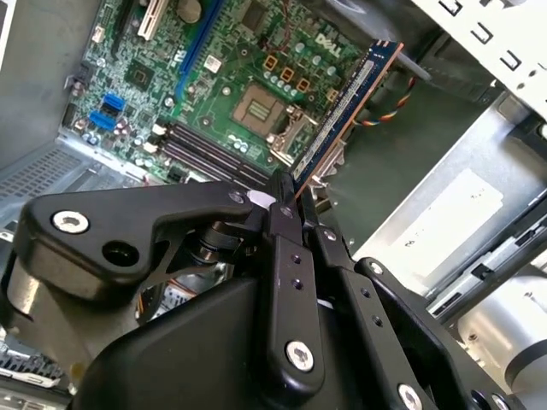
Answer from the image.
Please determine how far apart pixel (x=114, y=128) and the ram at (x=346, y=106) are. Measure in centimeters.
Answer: I get 27.3cm.
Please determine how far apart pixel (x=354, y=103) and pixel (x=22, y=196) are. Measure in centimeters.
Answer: I get 26.8cm.
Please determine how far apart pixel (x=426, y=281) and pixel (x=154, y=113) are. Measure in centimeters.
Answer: I get 28.6cm.
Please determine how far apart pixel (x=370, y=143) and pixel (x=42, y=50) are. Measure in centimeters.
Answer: I get 26.7cm.
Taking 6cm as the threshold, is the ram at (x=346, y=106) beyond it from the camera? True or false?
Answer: true
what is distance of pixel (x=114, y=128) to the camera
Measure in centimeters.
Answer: It's about 33.4cm away.
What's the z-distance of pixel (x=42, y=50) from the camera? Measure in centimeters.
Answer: Its depth is about 24.1cm.
